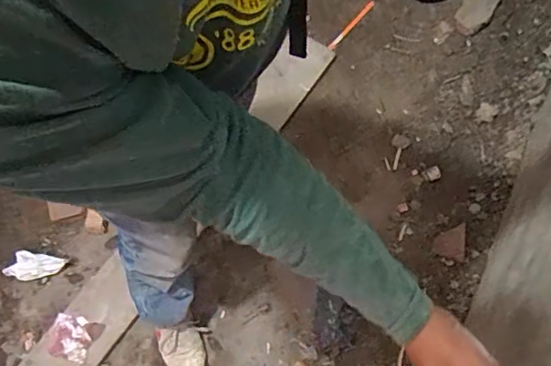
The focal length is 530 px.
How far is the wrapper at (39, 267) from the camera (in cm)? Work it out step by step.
Opposite edges: (1, 271), (69, 259)
Actual size ≈ 17.6 cm
Size in the image = √((69 - 1)² + (271 - 259)²) = 69 px
Distance = focal length × actual size / size in the image = 530 × 17.6 / 69 = 135.2 cm
